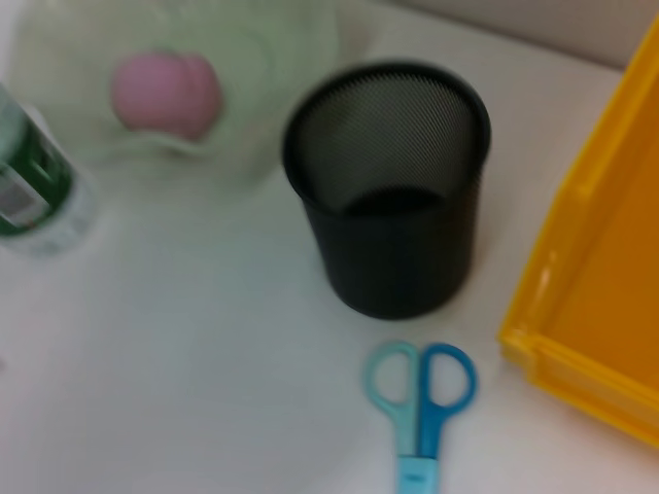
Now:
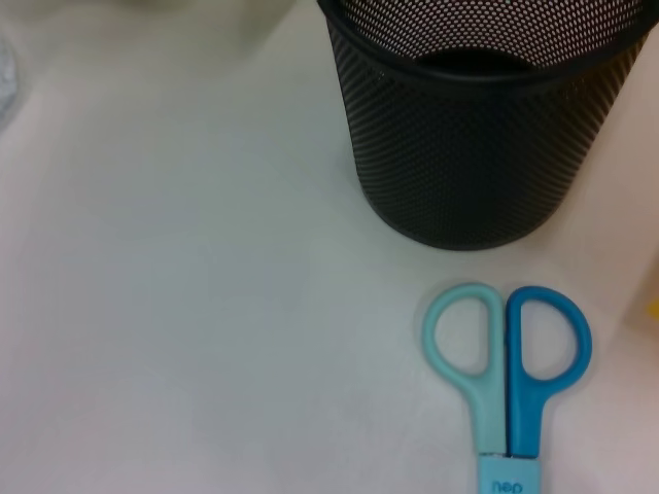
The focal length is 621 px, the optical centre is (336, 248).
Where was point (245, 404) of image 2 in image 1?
[246, 427]
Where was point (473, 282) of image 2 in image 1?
[401, 342]
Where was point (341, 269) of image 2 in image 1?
[313, 334]
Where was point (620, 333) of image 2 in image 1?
[496, 376]
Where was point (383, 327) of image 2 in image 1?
[340, 373]
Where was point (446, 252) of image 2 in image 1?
[384, 322]
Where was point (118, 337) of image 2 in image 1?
[160, 382]
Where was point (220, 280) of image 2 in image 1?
[231, 342]
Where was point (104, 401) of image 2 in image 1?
[150, 426]
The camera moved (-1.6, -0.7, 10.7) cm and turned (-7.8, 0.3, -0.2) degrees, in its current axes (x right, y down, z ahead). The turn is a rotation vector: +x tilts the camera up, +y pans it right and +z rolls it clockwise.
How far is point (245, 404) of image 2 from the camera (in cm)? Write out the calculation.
Same point in image 1: (246, 427)
Lens distortion: small
Corrected for the turn = (246, 427) rotated by (7.8, -0.3, 0.2) degrees = (245, 338)
Parallax in y = 338 − 404 = -66 px
Pixels from centre = 338 − 248 = 90 px
Depth = (focal length × move down − pixels from centre × move ahead) / parallax = (621 × (-0.7) − 90 × 10.7) / (-66) = (-434.7 − 963) / (-66) = -1397.7 / (-66) = 21.2 cm
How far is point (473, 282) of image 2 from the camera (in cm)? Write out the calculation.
Same point in image 1: (401, 342)
Lens distortion: small
Corrected for the turn = (401, 342) rotated by (7.8, -0.3, 0.2) degrees = (397, 257)
Parallax in x = 397 − 473 = -76 px
Pixels from centre = 397 − 336 = 61 px
Depth = (focal length × move right − pixels from centre × move ahead) / parallax = (621 × (-1.6) − 61 × 10.7) / (-76) = (-993.6 − 652.7) / (-76) = -1646.3 / (-76) = 21.7 cm
